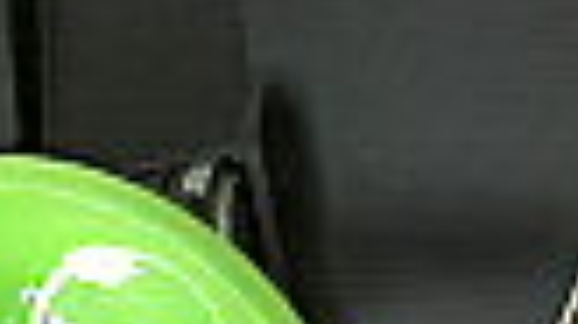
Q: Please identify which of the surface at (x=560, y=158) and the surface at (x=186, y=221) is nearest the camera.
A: the surface at (x=186, y=221)
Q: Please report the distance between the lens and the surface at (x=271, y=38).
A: 16.5 inches
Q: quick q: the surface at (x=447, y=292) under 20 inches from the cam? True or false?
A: true
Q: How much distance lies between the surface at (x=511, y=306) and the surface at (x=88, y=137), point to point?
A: 12.7 inches
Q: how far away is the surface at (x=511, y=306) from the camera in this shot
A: 14.1 inches
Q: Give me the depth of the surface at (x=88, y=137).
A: 19.2 inches
